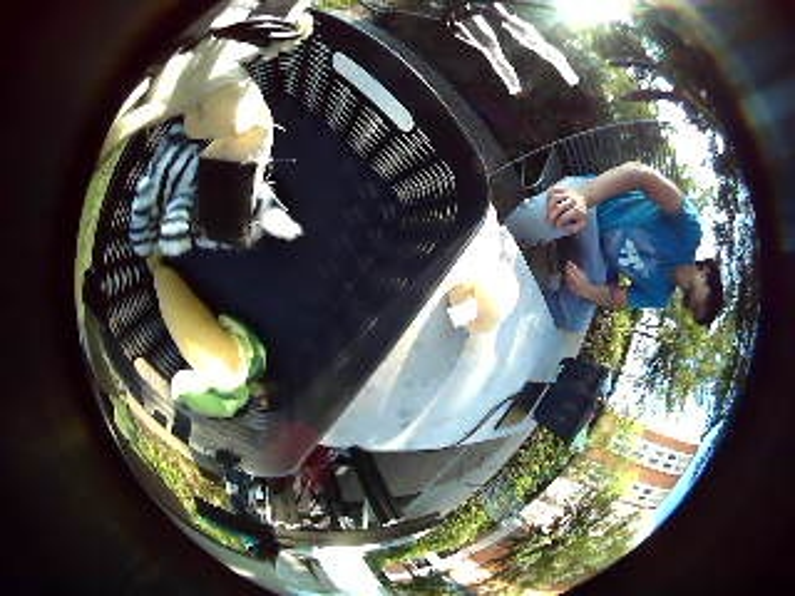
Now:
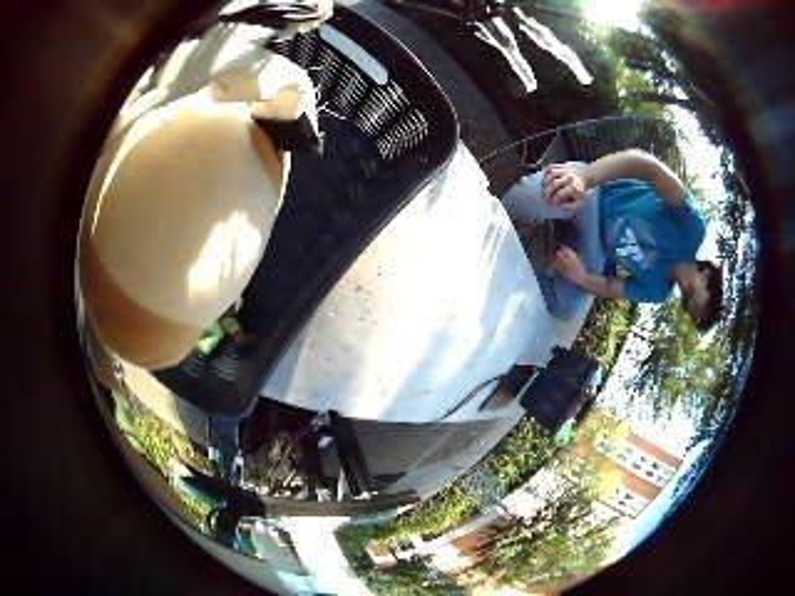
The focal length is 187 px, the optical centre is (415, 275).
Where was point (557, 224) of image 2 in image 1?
[559, 241]
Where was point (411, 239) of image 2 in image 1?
hidden
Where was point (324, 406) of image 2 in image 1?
[348, 443]
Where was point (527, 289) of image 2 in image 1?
[536, 310]
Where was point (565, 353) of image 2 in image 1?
[573, 363]
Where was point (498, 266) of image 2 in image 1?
[508, 293]
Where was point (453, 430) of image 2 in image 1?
[468, 449]
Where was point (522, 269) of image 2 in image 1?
[530, 290]
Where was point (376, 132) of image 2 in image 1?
[394, 177]
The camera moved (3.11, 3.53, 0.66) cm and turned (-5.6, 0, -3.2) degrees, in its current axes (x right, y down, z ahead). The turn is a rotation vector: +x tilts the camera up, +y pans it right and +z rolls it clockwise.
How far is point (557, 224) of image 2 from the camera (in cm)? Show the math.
Same point in image 1: (559, 241)
Lens distortion: too large to triangulate
Estimated depth ≈ 67.5 cm
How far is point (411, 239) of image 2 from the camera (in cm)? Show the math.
Same point in image 1: hidden, so can't triangulate
Estimated depth ≈ 29.8 cm
